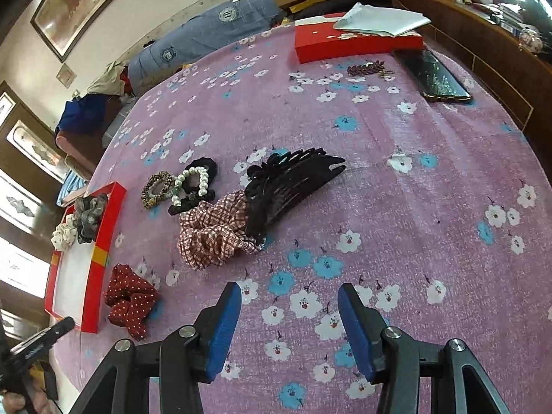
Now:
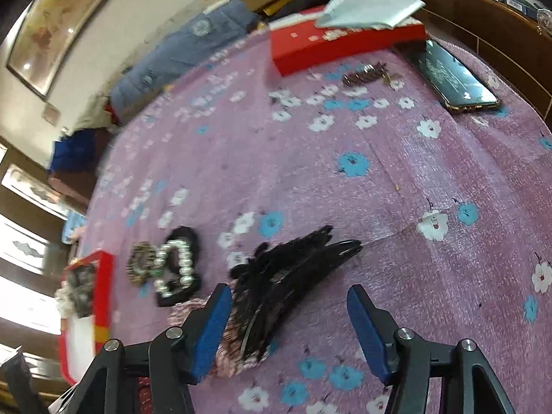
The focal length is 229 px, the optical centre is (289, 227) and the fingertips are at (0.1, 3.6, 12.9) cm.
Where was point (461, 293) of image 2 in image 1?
[421, 210]
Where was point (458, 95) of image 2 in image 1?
[436, 88]
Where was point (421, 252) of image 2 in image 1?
[390, 177]
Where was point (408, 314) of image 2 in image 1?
[379, 219]
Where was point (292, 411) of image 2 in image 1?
[278, 301]
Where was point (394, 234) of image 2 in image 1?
[370, 166]
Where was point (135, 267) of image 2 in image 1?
[149, 192]
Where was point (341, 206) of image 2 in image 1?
[333, 147]
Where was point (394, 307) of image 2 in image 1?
[368, 213]
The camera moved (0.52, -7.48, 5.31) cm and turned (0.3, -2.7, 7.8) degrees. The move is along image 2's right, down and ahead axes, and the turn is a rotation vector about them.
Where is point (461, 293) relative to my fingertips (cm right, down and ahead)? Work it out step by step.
Same point in image 1: (421, 210)
Lens distortion: too large to triangulate
Depth: about 11.6 cm
Right of the camera: about 11.5 cm
Down from the camera: about 4.4 cm
From the fingertips = (right, down, depth) - fingertips = (11.5, 4.4, 11.6) - (0.1, 3.6, 12.9) = (11.4, 0.8, -1.3) cm
Would the fingertips close on that exact spot? no
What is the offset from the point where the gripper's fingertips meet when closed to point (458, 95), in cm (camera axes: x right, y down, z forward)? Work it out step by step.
Same point in image 1: (436, 88)
Lens distortion: too large to triangulate
Depth: about 15.7 cm
Right of the camera: about 17.5 cm
Down from the camera: about -13.8 cm
From the fingertips = (right, down, depth) - fingertips = (17.5, -13.8, 15.7) - (0.1, 3.6, 12.9) = (17.4, -17.4, 2.8) cm
Would the fingertips close on that exact spot? no
